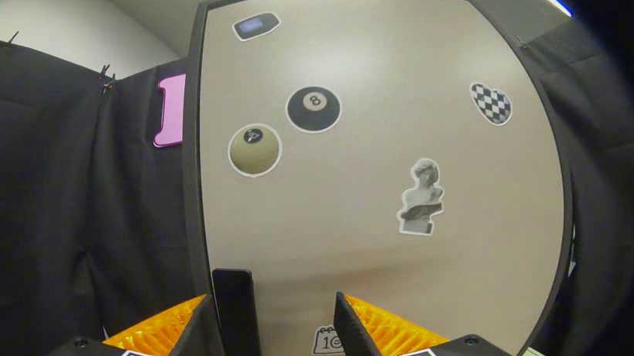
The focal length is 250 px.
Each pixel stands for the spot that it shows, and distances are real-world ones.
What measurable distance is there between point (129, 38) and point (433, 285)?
3.06m

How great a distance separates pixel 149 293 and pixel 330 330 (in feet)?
2.67

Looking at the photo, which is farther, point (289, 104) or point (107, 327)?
point (107, 327)

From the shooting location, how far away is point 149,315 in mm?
616

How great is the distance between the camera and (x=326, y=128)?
0.20 m

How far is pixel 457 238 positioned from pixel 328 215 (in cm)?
11.4

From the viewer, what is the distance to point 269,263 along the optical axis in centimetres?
18.8

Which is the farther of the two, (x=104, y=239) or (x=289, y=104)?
(x=104, y=239)

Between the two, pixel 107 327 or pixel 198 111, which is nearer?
pixel 198 111

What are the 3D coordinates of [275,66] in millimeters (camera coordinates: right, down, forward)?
(-34, -121, 213)

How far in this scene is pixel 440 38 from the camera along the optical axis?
202 millimetres

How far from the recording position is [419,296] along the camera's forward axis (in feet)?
0.58

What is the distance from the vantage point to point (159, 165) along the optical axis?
2.486 ft

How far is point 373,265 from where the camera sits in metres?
0.18

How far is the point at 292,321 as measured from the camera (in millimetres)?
180

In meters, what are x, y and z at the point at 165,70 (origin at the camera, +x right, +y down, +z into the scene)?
(-0.629, -0.560, 0.837)

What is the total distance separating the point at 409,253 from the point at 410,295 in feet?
0.14

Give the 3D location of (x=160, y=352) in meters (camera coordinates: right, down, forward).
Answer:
(-0.058, 0.078, 0.059)

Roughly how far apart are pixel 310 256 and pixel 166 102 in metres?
0.94

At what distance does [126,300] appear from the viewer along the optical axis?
0.61 metres

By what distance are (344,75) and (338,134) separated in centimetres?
6.5
